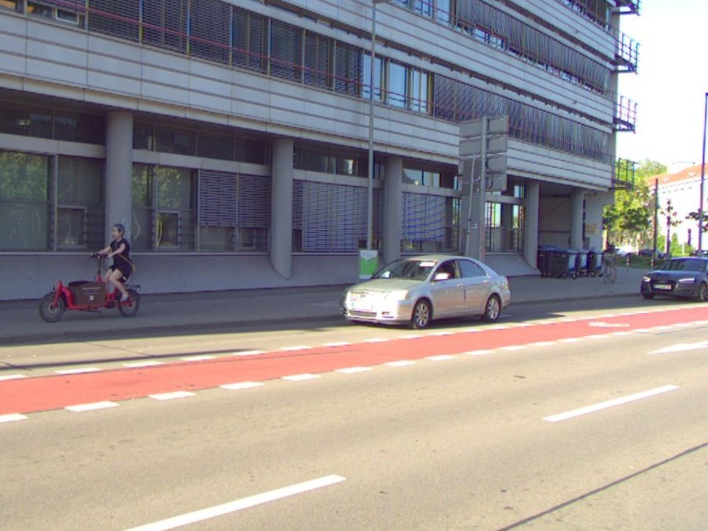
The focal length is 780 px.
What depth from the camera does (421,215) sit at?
29.9m

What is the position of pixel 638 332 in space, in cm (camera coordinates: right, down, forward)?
(522, 119, 1588)

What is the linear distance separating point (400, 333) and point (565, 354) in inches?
131

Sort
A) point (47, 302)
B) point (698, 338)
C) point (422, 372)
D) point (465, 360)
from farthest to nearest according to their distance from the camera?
point (698, 338)
point (47, 302)
point (465, 360)
point (422, 372)

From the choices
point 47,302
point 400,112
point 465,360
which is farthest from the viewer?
point 400,112

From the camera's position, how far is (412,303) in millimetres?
15938

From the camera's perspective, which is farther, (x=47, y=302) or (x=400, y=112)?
(x=400, y=112)

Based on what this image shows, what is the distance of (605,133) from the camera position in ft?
141

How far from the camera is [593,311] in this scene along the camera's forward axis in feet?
68.5

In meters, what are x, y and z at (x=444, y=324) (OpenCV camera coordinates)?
(1.79, 1.16, 16.63)

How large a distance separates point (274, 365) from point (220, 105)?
10615 millimetres

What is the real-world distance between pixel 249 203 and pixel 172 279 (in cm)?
400

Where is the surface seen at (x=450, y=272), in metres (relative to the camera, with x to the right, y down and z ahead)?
(1.91, 0.14, 16.68)

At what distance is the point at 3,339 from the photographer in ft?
38.8

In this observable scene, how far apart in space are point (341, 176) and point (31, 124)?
449 inches

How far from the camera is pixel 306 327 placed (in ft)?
50.8

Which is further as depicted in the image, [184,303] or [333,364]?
[184,303]

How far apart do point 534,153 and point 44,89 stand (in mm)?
24254

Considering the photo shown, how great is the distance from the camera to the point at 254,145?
22335 mm

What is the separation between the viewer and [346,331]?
1479 centimetres

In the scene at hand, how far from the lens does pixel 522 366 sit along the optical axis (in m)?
10.9

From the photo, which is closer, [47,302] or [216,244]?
[47,302]

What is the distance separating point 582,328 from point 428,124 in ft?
42.1
